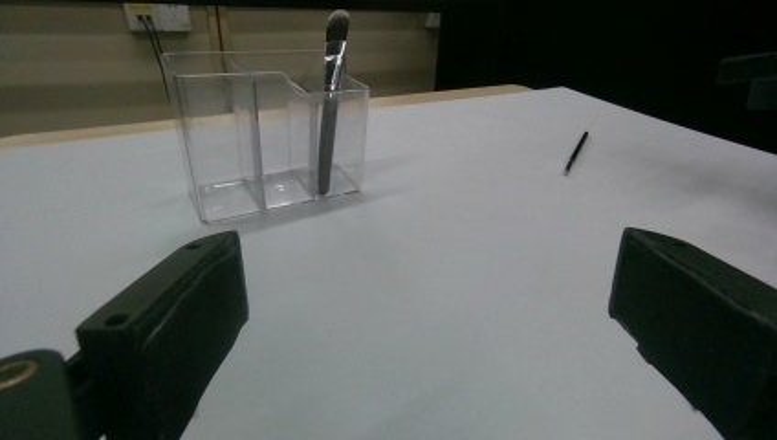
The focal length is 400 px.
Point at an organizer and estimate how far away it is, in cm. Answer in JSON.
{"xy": [246, 96], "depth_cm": 23.9}
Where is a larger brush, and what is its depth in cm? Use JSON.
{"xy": [338, 21], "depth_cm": 30.4}
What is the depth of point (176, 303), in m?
0.067
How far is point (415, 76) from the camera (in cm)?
191.1
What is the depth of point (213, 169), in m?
0.252
